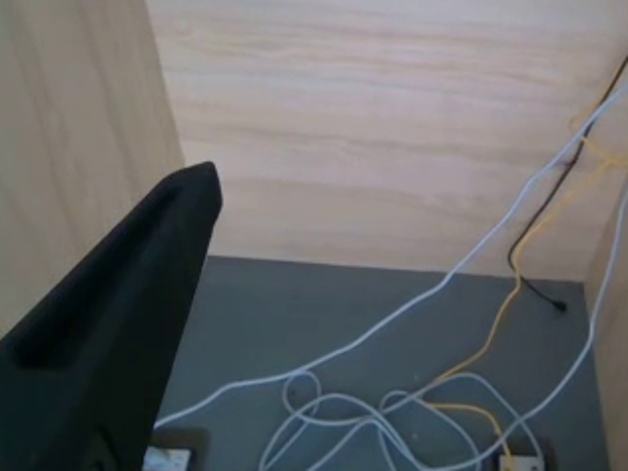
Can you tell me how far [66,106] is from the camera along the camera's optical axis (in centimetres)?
77.4

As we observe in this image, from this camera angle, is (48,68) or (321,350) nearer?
(48,68)

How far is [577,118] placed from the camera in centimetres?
93.9

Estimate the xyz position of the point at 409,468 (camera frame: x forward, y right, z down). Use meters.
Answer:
(1.031, 0.150, 0.355)

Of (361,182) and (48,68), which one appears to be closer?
(48,68)

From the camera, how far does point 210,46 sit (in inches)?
37.96

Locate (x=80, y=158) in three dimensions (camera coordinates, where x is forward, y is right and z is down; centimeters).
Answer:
(81.4, -25.5, -8.6)

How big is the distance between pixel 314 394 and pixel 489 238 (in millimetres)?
392

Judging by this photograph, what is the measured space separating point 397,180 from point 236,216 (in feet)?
0.987

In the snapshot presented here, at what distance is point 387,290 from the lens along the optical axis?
3.992 ft

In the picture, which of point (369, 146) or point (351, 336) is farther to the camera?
point (351, 336)

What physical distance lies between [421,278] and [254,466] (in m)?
0.422

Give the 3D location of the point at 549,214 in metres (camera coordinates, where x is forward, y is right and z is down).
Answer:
(1.083, 0.395, -0.032)

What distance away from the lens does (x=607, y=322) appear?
104.9 cm

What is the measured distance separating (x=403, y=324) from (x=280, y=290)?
23.0 cm

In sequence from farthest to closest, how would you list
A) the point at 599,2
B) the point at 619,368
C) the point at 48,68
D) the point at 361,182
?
the point at 361,182 > the point at 619,368 > the point at 599,2 > the point at 48,68

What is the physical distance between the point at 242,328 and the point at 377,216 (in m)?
0.298

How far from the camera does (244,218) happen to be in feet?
3.980

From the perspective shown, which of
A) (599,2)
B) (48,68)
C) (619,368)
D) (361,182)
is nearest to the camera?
(48,68)

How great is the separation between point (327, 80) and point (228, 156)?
0.233 m

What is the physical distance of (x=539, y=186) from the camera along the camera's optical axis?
104.2cm

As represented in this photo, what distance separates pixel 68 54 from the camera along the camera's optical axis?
2.506ft

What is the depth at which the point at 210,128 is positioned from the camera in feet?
3.532
